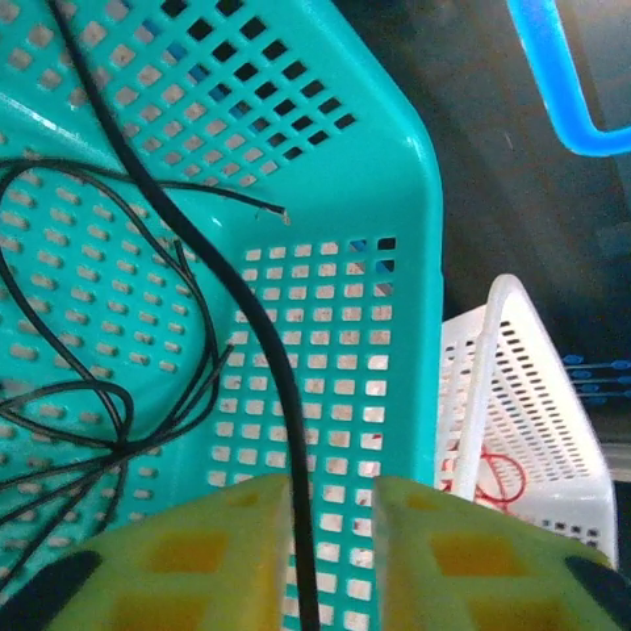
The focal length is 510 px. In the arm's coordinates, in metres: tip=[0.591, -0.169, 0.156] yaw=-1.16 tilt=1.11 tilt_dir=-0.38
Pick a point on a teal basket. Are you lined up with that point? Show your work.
Teal basket: at (260, 99)
Going straight down, the gripper lands at: (7, 463)
Offset right in the picture ≈ 0.044 m
Offset up in the picture ≈ 0.134 m
Picture right, in the arm's axes = (cos(yaw), sin(yaw)) = (cos(-1.16), sin(-1.16)) = (0.399, -0.917)
Picture up, in the arm's axes = (-sin(yaw), cos(yaw)) = (0.917, 0.399)
Move = offset right × picture right + offset up × picture up = 0.044 × (0.399, -0.917) + 0.134 × (0.917, 0.399) = (0.140, 0.013) m
New position = tip + move = (0.591, -0.169) + (0.140, 0.013) = (0.731, -0.156) m
Length of the move = √(0.140² + 0.013²) = 0.141 m
Lined up (within 0.02 m)? 0.141 ≥ 0.02, so no
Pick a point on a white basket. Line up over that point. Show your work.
White basket: at (517, 410)
Going straight down, the gripper lands at: (7, 463)
Offset right in the picture ≈ 0.345 m
Offset up in the picture ≈ 0.025 m
Picture right, in the arm's axes = (cos(yaw), sin(yaw)) = (cos(-1.16), sin(-1.16)) = (0.399, -0.917)
Picture up, in the arm's axes = (-sin(yaw), cos(yaw)) = (0.917, 0.399)
Move = offset right × picture right + offset up × picture up = 0.345 × (0.399, -0.917) + 0.025 × (0.917, 0.399) = (0.161, -0.306) m
New position = tip + move = (0.591, -0.169) + (0.161, -0.306) = (0.752, -0.475) m
Length of the move = √(0.161² + (-0.306)²) = 0.346 m
Lined up already (within 0.02 m)? 0.346 ≥ 0.02, so no
